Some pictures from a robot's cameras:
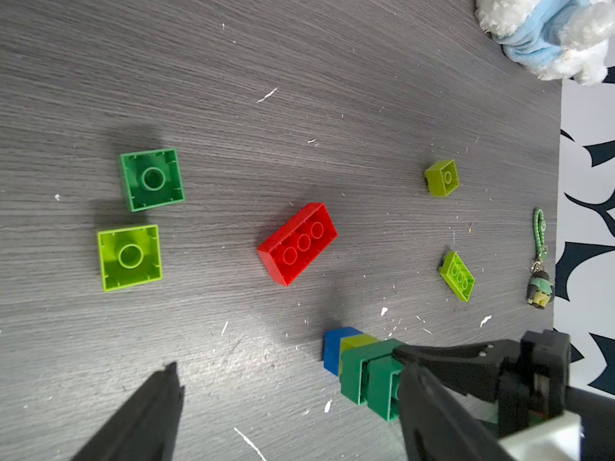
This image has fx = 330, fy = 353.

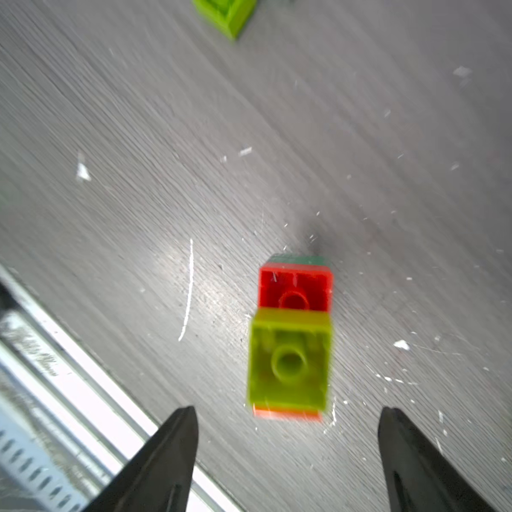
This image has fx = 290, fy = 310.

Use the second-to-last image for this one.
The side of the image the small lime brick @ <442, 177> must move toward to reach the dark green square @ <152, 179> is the left.
